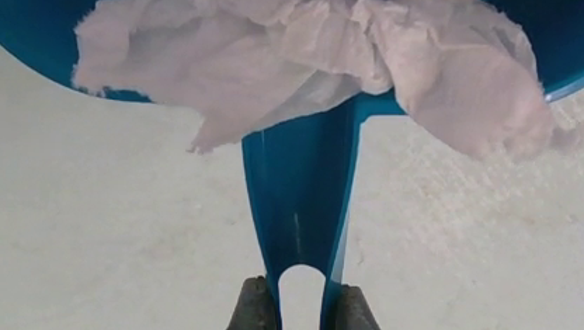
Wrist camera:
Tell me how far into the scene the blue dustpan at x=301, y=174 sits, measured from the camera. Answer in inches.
Around 4.4 inches.
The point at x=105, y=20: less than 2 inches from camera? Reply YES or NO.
NO
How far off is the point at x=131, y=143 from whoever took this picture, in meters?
Somewhere near 0.248 meters.
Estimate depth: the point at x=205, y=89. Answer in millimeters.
About 93 millimeters from the camera.
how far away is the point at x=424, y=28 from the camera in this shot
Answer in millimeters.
About 88 millimeters from the camera.
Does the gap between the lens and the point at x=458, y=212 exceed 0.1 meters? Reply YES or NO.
YES
